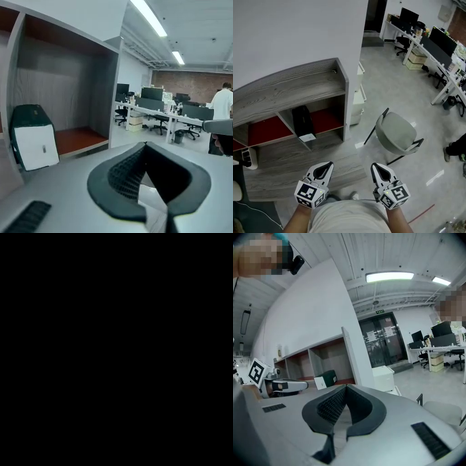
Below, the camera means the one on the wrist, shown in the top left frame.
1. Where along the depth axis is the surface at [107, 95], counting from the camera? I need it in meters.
Approximately 0.32 m.
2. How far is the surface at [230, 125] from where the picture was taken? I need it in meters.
I'd say 0.11 m.
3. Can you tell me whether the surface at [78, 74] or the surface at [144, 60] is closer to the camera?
That would be the surface at [78, 74].
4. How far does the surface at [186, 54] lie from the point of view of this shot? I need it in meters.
Estimated at 2.75 m.
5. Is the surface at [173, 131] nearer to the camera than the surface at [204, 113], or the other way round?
The surface at [204, 113] sits closer.
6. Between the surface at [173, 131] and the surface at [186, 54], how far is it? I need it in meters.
The distance is about 2.96 m.
